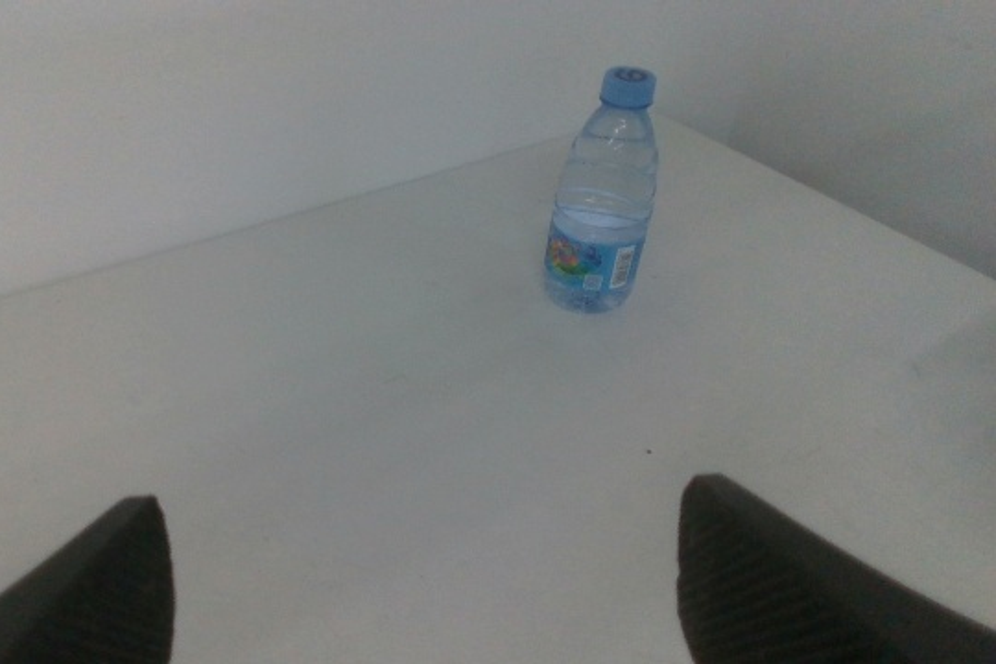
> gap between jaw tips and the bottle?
448 mm.
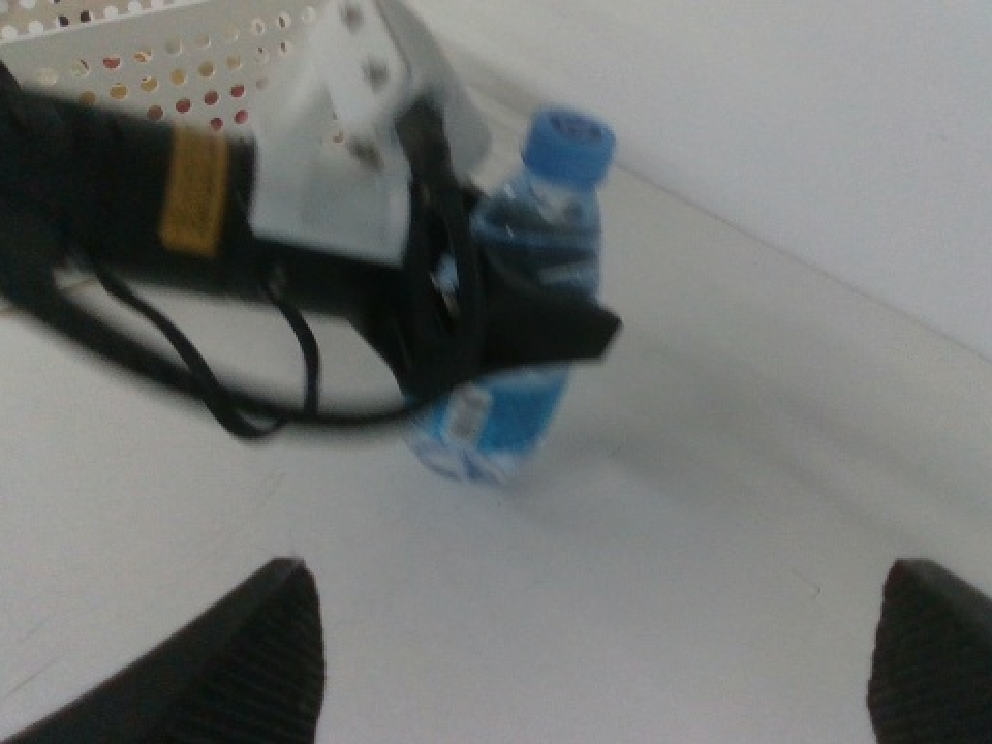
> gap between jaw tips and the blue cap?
226 mm.
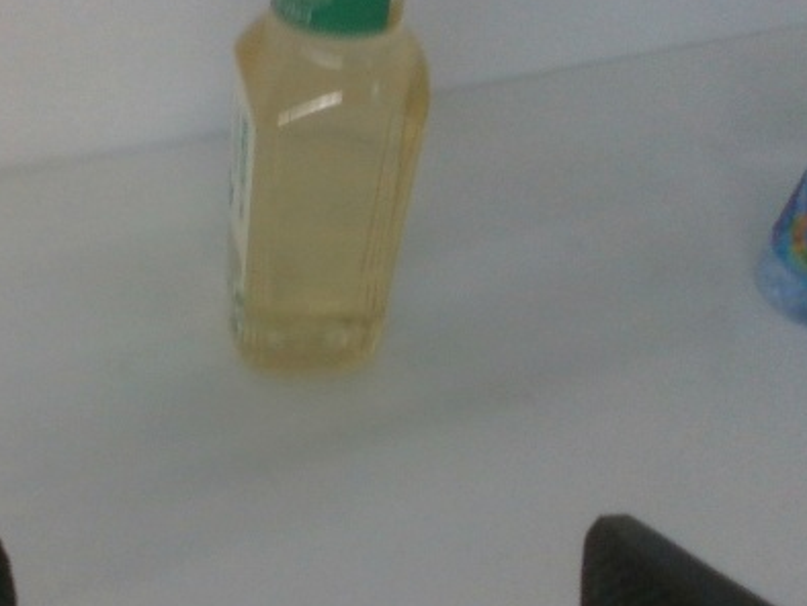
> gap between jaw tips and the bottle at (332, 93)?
210 mm.
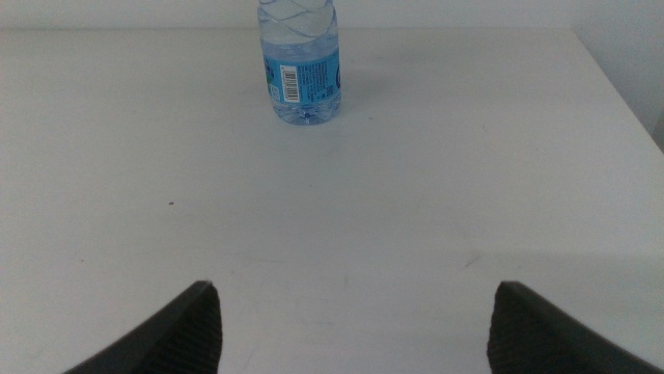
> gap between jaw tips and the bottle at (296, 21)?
297 mm.
